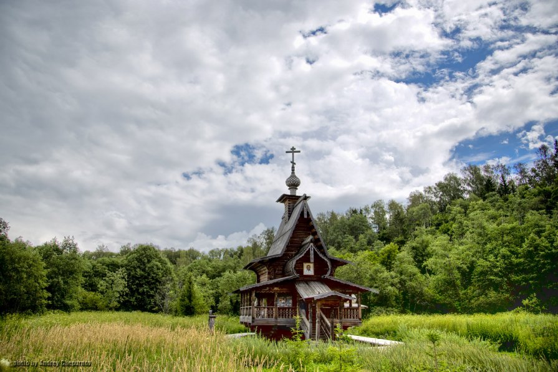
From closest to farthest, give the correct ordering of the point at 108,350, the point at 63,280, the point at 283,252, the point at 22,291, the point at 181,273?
the point at 108,350 < the point at 283,252 < the point at 22,291 < the point at 63,280 < the point at 181,273

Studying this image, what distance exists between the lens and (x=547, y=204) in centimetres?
4572

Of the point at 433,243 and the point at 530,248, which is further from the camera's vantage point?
the point at 433,243

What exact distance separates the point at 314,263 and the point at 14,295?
97.1 feet

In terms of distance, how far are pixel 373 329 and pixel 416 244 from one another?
35.0 meters

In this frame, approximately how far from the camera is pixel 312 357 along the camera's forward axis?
33.3 feet

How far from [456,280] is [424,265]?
1209 cm

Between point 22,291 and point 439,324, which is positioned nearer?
point 439,324

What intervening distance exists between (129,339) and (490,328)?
1547cm

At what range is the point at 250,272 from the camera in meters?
46.5

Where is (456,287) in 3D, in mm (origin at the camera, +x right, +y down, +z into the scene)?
(19870, 11364, 38000)

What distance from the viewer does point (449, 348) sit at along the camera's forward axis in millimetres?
10086

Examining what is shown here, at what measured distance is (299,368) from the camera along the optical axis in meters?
9.07

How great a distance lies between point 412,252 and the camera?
53156 mm

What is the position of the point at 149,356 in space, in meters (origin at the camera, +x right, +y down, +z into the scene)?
(-3.12, 4.09, 8.16)

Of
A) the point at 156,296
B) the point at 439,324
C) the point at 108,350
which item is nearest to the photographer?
the point at 108,350

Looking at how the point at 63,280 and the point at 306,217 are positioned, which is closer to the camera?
the point at 306,217

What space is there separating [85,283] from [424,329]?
2083 inches

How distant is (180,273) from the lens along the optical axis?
60.9 m

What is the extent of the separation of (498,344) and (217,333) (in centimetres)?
1244

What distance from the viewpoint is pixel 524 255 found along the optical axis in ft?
109

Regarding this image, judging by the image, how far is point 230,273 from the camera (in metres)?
47.8

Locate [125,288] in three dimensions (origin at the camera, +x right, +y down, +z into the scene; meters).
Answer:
(-22.84, 15.26, 50.41)
